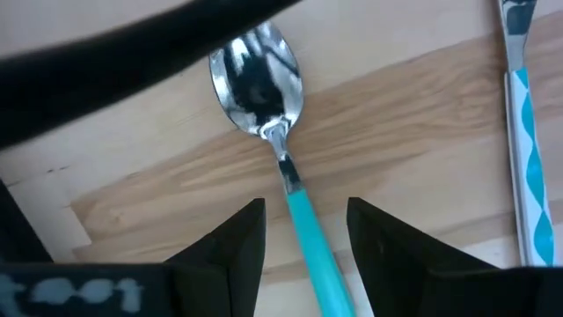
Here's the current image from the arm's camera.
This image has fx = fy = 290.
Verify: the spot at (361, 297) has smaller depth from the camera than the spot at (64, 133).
No.
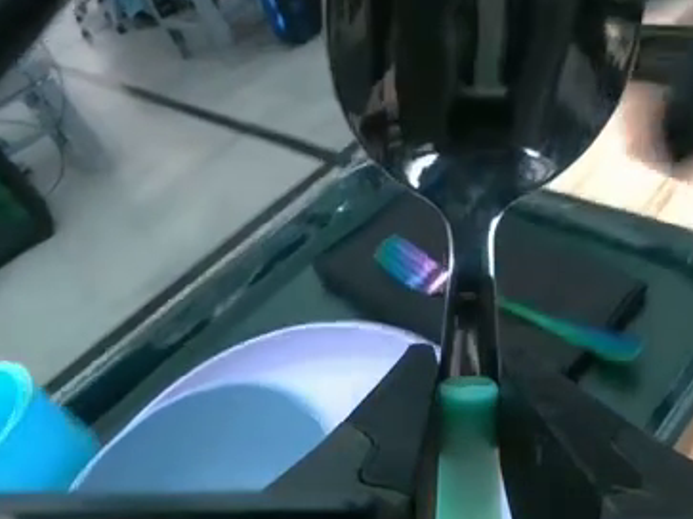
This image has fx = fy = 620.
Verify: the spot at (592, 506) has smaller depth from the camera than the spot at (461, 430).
Yes.
